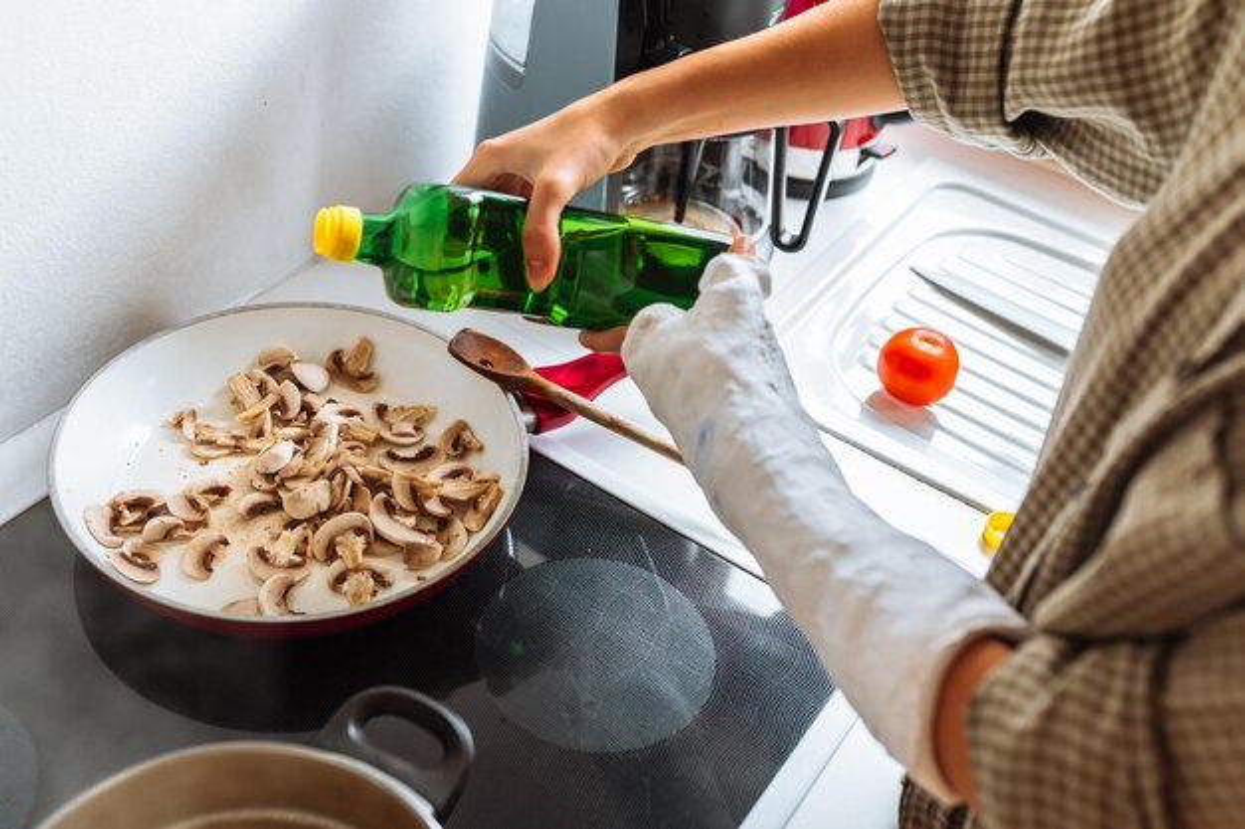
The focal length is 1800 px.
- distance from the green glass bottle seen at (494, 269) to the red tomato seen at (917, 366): 34.4 cm
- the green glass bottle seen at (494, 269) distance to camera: 107.7 cm
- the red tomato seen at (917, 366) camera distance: 126.3 cm
